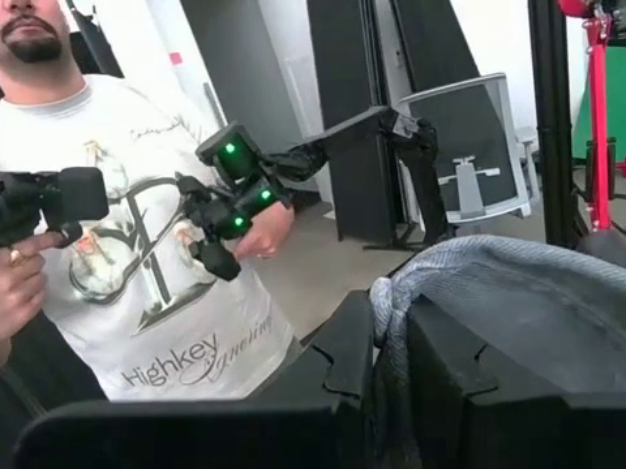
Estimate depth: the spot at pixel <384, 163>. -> Approximately 3.1 m
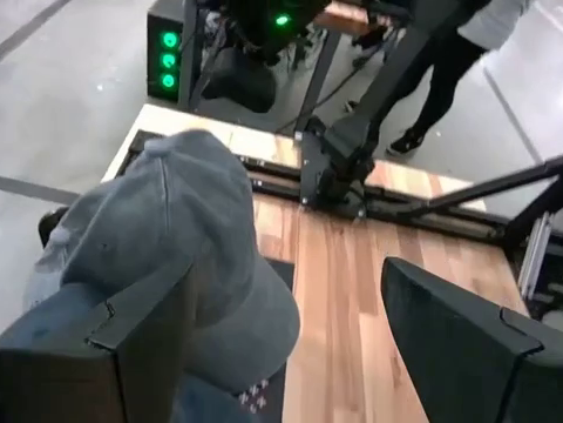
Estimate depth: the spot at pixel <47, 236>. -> Approximately 0.5 m
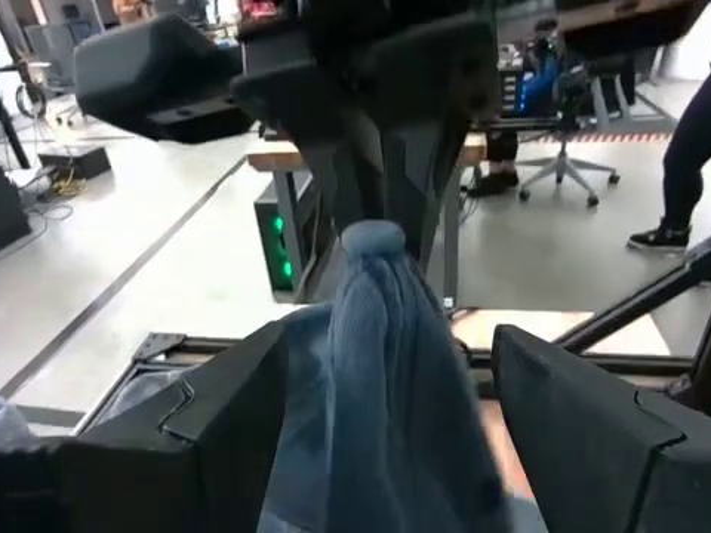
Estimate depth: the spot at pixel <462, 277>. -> Approximately 2.4 m
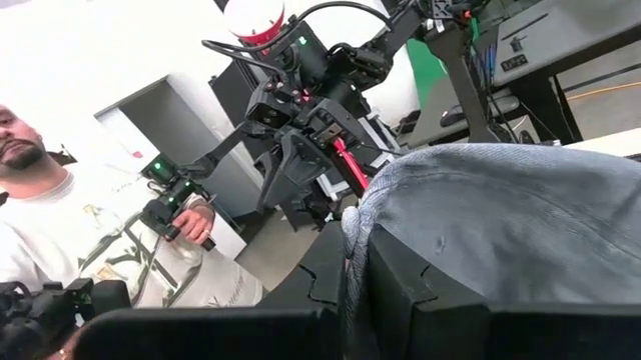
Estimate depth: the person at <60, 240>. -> Approximately 0.8 m
